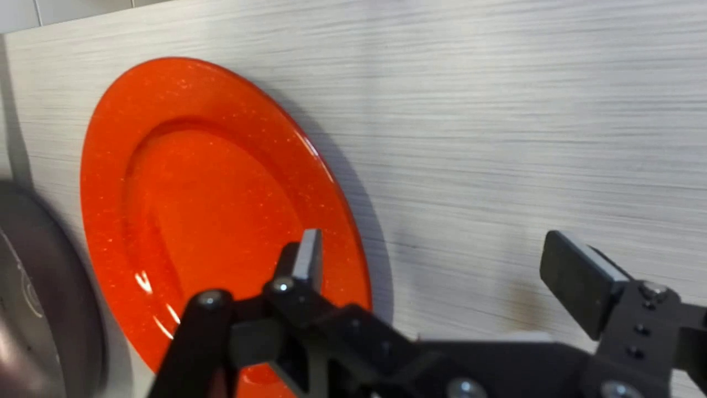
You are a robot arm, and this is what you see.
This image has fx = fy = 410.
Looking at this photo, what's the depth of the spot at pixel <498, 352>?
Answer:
0.093m.
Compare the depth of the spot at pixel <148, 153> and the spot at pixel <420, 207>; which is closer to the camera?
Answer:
The spot at pixel <420, 207>.
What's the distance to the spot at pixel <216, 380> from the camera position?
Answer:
0.085m.
